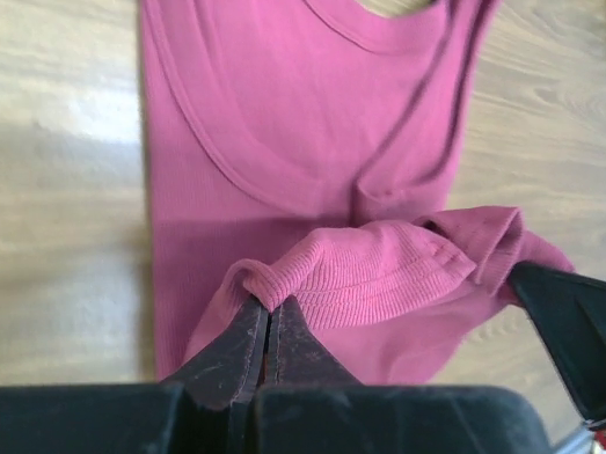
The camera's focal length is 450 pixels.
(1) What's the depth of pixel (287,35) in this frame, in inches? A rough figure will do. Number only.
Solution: 9
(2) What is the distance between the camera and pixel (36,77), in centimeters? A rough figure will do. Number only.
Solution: 16
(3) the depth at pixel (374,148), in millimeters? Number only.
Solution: 279
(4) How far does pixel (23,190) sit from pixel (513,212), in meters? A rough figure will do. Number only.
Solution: 0.20
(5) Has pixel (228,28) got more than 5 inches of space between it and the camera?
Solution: Yes.
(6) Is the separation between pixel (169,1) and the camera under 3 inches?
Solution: No.
